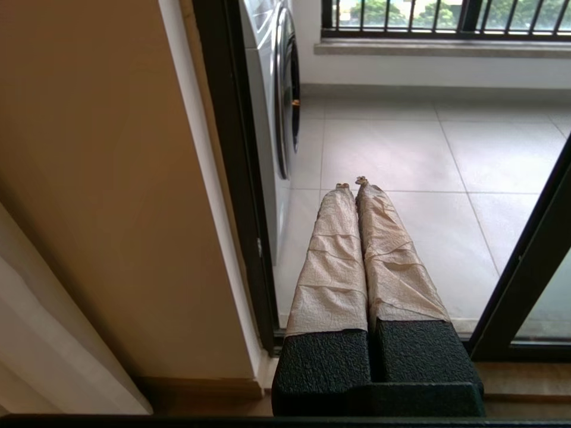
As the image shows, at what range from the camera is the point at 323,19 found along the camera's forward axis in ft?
6.474

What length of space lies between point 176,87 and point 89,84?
3.73 inches

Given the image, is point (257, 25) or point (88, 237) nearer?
point (88, 237)

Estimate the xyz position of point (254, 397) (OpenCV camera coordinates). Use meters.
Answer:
(-0.073, 0.447, 0.942)

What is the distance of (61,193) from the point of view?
21.97 inches

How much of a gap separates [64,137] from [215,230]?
222 millimetres

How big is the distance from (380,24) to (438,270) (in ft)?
4.459

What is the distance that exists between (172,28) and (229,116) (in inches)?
6.02

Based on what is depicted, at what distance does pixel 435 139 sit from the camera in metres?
1.791

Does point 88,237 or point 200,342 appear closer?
point 88,237

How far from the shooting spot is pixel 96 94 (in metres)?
0.454

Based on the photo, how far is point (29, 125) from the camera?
0.488 meters

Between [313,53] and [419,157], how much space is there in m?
0.772

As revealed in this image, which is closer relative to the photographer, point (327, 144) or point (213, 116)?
point (213, 116)

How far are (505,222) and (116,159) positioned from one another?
4.455 feet

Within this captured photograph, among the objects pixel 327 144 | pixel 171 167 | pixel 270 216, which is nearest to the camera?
pixel 171 167

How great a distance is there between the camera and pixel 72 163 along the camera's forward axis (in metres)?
0.522

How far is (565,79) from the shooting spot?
1.924 m

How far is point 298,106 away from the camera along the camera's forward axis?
133.9 cm

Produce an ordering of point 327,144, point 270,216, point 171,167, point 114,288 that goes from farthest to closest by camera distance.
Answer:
1. point 327,144
2. point 270,216
3. point 114,288
4. point 171,167

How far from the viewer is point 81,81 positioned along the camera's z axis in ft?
1.459

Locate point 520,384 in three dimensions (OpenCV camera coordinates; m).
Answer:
(0.600, 0.437, 0.921)

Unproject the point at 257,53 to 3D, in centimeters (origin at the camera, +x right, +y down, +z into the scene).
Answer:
(-5.5, -32.8, 80.6)
